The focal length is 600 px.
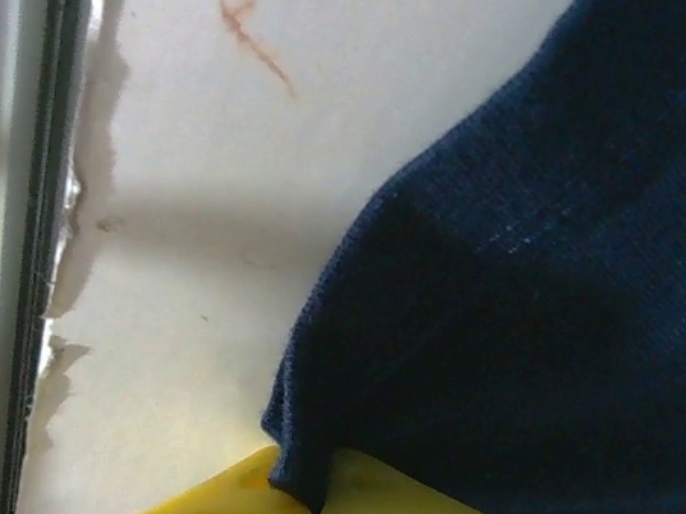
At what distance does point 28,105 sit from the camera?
0.211 feet

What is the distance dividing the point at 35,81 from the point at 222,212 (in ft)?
0.08

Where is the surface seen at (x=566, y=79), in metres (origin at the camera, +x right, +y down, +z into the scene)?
(0.024, -0.019, 0.066)

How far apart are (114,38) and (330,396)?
0.05m

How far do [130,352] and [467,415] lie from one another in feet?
0.16

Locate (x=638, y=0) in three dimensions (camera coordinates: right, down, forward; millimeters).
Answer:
(30, -26, 63)

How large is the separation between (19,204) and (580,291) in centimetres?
7.1

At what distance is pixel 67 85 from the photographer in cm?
6.5

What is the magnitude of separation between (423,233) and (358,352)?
1.9 centimetres

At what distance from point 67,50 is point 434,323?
0.06 meters

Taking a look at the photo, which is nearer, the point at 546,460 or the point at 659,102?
the point at 659,102

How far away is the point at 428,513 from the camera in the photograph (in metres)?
0.07

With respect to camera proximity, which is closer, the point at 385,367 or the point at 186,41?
the point at 186,41

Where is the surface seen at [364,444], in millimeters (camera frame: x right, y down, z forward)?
(3, 28, 90)

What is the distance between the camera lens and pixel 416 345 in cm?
8.2

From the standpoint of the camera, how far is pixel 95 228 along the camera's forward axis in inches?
2.85

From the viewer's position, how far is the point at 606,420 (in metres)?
0.09

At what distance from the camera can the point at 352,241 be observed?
7.4cm

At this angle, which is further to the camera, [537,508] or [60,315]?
[537,508]

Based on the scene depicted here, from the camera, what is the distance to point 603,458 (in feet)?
0.31

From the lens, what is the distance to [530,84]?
65mm
